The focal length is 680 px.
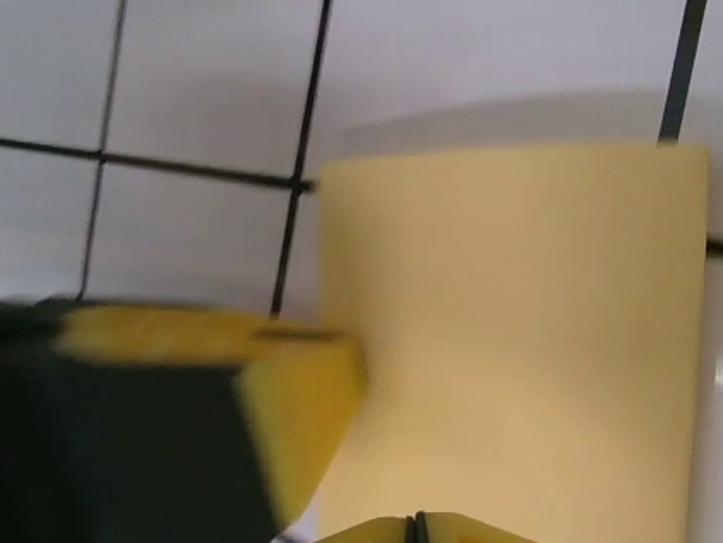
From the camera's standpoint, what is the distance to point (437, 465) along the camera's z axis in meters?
0.15

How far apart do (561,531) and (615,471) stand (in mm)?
18

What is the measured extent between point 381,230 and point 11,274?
0.20m

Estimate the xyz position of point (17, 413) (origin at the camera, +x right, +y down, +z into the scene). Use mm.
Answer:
(-59, 25, 119)

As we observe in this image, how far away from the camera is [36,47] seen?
289 mm

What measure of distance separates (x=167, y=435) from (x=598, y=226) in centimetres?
9.1

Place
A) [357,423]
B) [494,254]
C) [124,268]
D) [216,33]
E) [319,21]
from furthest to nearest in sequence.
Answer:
[124,268], [216,33], [319,21], [357,423], [494,254]

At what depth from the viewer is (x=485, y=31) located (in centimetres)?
16.2

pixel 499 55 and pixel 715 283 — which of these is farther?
pixel 499 55

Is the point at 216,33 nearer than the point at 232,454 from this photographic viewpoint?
No

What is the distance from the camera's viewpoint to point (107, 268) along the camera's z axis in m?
0.25

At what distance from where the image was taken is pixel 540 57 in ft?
0.50

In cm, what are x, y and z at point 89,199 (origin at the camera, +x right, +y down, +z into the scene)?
(-10.1, -2.7, 26.0)

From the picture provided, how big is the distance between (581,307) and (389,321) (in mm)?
48

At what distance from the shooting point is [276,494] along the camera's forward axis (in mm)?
133

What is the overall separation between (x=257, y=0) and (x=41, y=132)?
0.12 meters

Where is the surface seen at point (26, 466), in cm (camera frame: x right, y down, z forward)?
(-5.9, 3.5, 12.1)

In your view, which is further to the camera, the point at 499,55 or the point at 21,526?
the point at 499,55

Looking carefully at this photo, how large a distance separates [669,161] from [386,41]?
83 mm

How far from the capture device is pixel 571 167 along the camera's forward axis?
5.38 inches

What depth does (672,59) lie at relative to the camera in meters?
0.14

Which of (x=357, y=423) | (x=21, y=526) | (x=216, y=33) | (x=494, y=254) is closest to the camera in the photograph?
(x=21, y=526)

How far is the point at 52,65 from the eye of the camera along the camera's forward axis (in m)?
0.28
